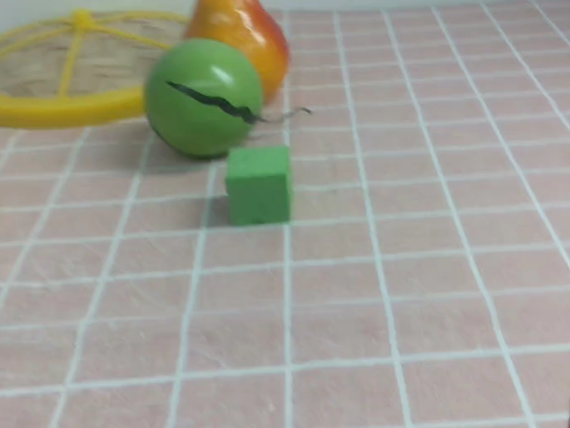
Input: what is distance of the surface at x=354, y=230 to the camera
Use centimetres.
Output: 41 centimeters
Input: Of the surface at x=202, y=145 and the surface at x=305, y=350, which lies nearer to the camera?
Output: the surface at x=305, y=350
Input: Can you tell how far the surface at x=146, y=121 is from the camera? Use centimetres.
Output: 56 centimeters
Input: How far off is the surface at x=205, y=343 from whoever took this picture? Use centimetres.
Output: 35 centimeters
